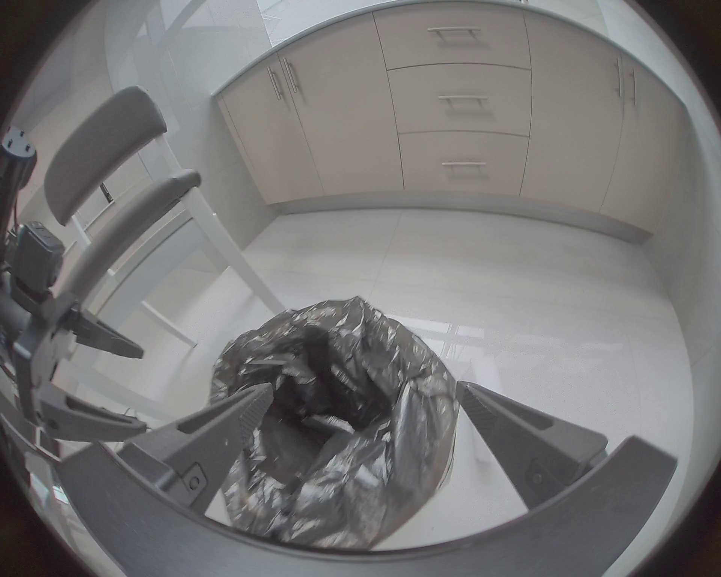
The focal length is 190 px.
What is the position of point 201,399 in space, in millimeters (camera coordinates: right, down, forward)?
(-442, 306, 398)

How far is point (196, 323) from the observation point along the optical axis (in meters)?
0.616

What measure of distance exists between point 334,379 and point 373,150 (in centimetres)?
76.1

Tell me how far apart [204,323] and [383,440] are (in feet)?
2.567

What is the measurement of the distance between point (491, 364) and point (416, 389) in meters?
0.327

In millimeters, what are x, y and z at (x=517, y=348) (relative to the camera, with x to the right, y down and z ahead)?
(346, 131, 346)

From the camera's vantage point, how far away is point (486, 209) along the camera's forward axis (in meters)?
0.687

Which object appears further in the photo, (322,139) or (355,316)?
(322,139)

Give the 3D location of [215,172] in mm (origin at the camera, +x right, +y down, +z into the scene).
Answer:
(-690, -553, 699)

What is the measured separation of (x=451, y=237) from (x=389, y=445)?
2.236 feet

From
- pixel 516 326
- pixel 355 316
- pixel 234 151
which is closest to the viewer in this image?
pixel 355 316

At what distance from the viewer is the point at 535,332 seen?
0.355 metres

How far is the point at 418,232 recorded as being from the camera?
2.294 feet

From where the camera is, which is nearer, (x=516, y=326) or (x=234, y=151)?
(x=516, y=326)

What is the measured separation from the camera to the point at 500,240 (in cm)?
58.1

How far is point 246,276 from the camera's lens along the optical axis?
27.8cm

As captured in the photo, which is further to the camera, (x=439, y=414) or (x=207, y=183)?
(x=207, y=183)

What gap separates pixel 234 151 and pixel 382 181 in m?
0.779

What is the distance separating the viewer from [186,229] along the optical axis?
7.43 inches

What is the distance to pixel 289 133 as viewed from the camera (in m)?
0.654

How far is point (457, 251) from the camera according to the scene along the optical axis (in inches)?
23.16

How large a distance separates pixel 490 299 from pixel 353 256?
1.481 ft

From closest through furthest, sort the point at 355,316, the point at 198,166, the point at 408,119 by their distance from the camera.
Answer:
the point at 355,316
the point at 408,119
the point at 198,166
